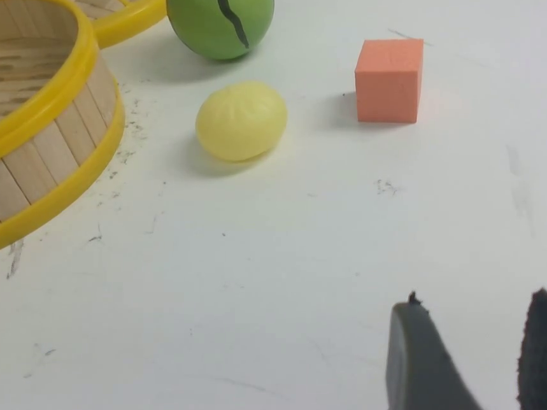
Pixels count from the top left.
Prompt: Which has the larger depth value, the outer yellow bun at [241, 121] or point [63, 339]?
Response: outer yellow bun at [241, 121]

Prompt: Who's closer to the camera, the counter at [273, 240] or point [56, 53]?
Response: counter at [273, 240]

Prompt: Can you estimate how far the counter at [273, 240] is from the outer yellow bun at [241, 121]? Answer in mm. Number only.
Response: 69

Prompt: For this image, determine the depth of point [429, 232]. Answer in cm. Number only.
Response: 27.0

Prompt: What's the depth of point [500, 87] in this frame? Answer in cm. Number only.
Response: 33.3

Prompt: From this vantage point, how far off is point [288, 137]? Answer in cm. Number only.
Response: 34.0

